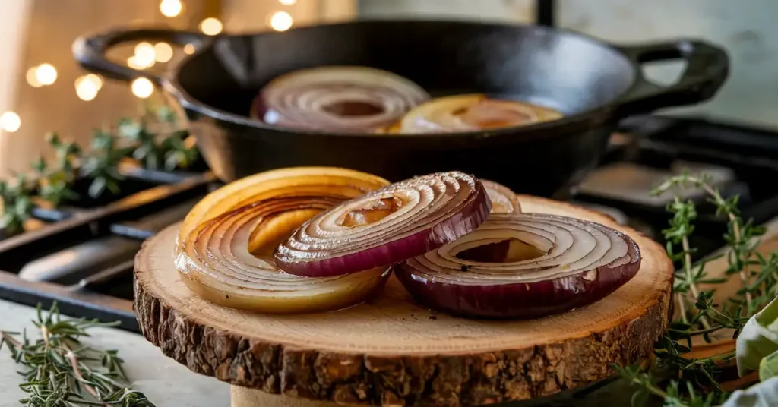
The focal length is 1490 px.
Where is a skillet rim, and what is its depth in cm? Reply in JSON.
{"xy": [523, 130], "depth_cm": 64.2}
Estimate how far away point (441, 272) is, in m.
0.532
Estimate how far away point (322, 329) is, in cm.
52.5
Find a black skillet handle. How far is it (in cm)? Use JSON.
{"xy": [111, 38], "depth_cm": 78.2}
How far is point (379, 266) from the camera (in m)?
0.529
